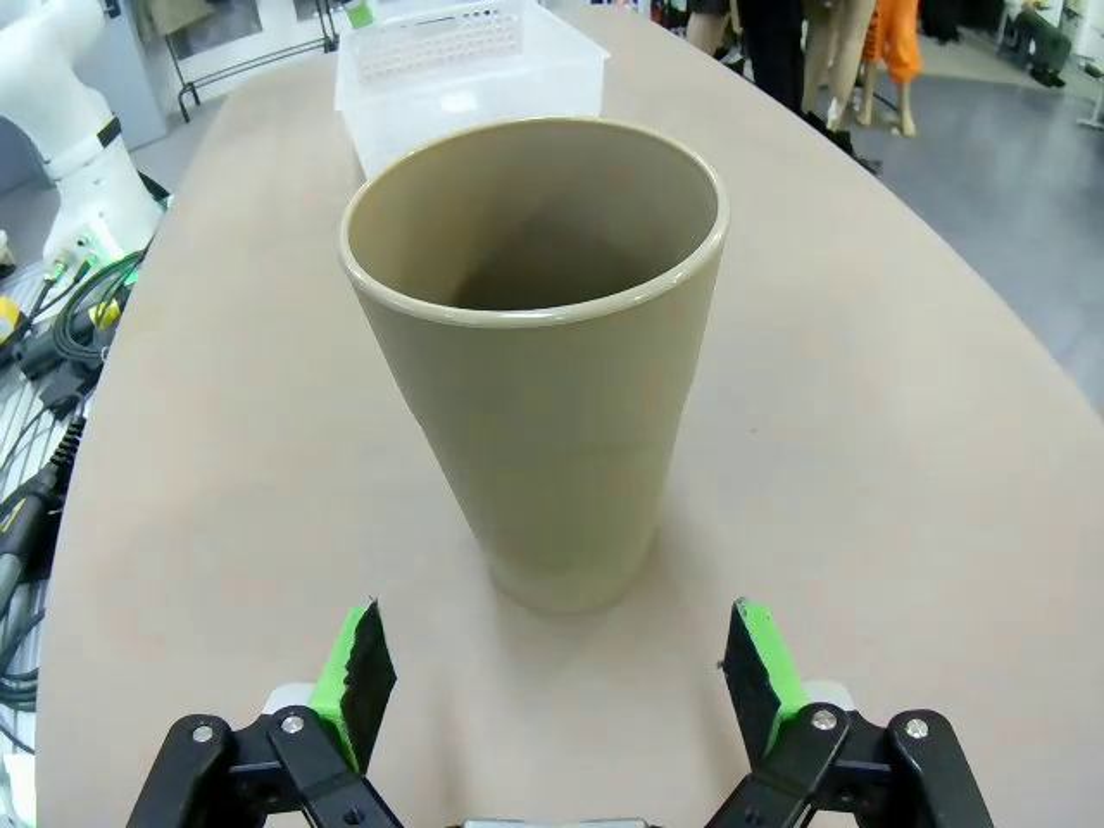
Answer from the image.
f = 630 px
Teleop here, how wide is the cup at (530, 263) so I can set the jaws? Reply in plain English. About 7.6 centimeters across.
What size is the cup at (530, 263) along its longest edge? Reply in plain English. I'd put the cup at (530, 263) at 11.9 centimeters.
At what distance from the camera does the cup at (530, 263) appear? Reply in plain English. Maybe 19.0 centimeters.
